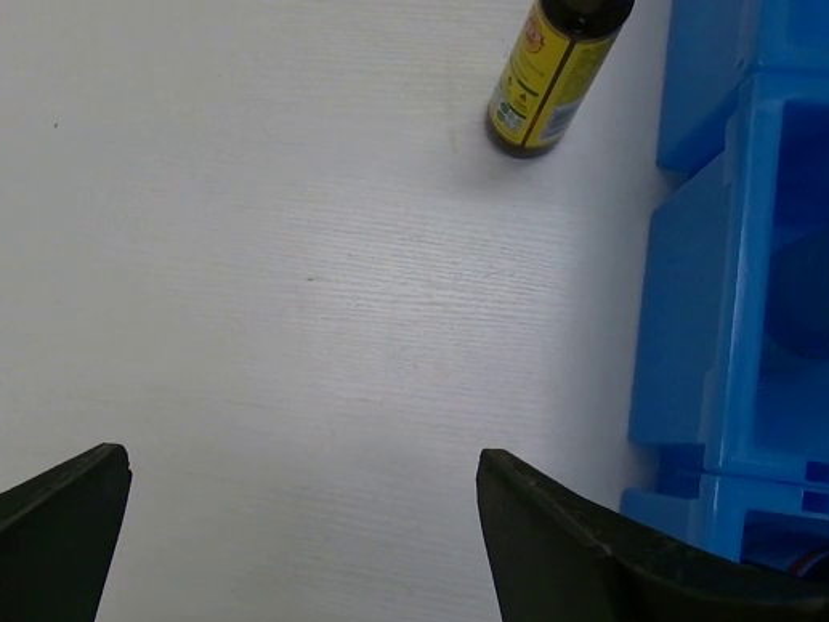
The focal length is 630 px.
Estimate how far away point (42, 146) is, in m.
0.369
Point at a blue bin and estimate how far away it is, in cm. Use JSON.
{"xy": [741, 380], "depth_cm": 22.7}
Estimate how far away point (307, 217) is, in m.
0.356
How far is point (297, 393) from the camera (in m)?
0.349
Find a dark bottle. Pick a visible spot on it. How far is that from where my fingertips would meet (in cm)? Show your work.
Where the fingertips would meet: pixel (298, 462), depth ~ 14.9 cm
Dark bottle: pixel (566, 39), depth ~ 25.6 cm
Forward = object depth - fingertip depth = 25.6 - 14.9 = 10.7 cm
Right of the fingertips ~ 10.6 cm
Down from the fingertips ~ -16.1 cm
Straight-line distance = sqrt(forward**2 + right**2 + down**2) = sqrt(10.7**2 + 10.6**2 + (-16.1)**2) = 22.0 cm
